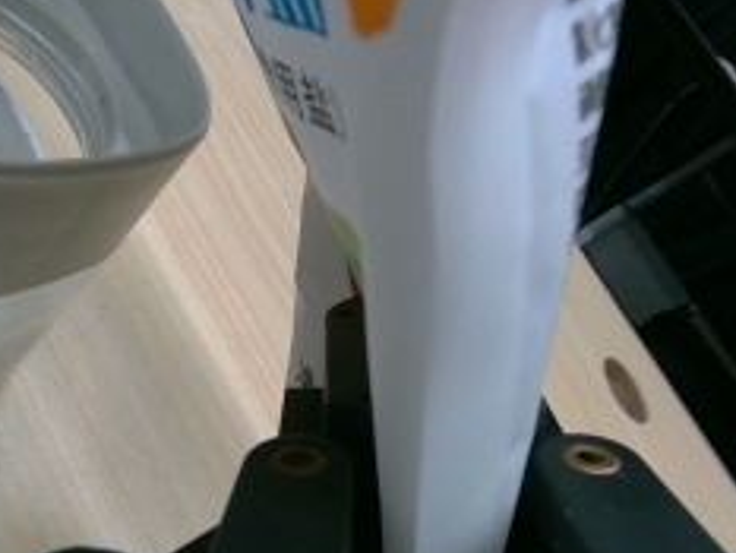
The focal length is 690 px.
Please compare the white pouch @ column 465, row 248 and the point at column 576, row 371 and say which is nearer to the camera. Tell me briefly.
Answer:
The white pouch @ column 465, row 248 is nearer the lens.
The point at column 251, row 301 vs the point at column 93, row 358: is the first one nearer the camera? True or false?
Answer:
false
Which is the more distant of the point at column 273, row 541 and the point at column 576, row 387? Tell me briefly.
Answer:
The point at column 576, row 387 is more distant.
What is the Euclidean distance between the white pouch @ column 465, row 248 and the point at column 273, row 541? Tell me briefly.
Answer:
Somewhere around 3 cm.
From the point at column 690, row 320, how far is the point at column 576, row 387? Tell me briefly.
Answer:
About 98 cm apart.
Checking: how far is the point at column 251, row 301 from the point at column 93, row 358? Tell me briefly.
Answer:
roughly 7 cm
